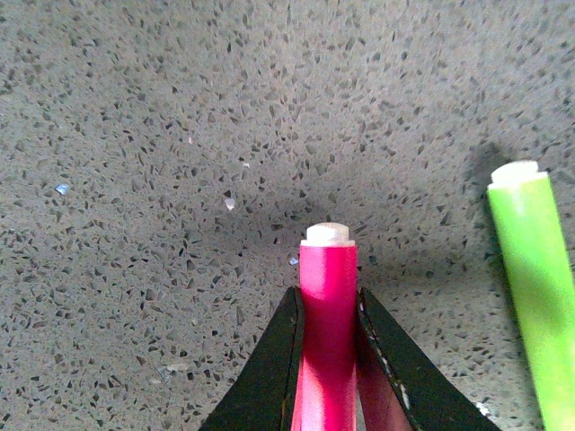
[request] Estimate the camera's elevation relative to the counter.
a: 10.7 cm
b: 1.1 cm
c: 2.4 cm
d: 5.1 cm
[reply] a
